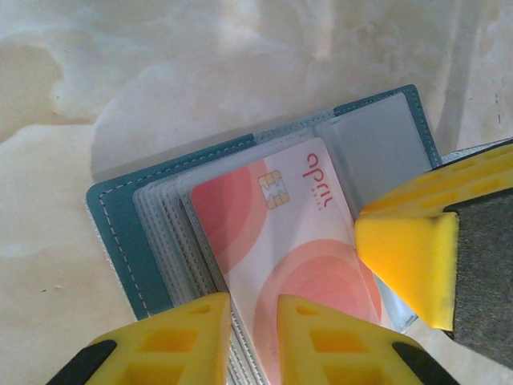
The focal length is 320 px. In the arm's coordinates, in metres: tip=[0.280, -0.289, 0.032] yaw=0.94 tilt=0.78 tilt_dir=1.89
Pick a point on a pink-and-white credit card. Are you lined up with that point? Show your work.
Pink-and-white credit card: pixel (280, 233)
Spot straight below the gripper: (247, 307)
Gap right in the picture ≈ 0.011 m
Gap up in the picture ≈ 0.023 m
Picture right, in the arm's axes = (cos(yaw), sin(yaw)) = (cos(0.94), sin(0.94)) = (0.590, 0.808)
Picture up, in the arm's axes = (-sin(yaw), cos(yaw)) = (-0.808, 0.590)
Move = gap right × picture right + gap up × picture up = 0.011 × (0.590, 0.808) + 0.023 × (-0.808, 0.590) = (-0.012, 0.022) m
Goal = tip + move = (0.280, -0.289) + (-0.012, 0.022) = (0.268, -0.267) m
Distance to move = √((-0.012)² + 0.022²) = 0.025 m
Lined up (within 0.02 m)? 0.025 ≥ 0.02, so no
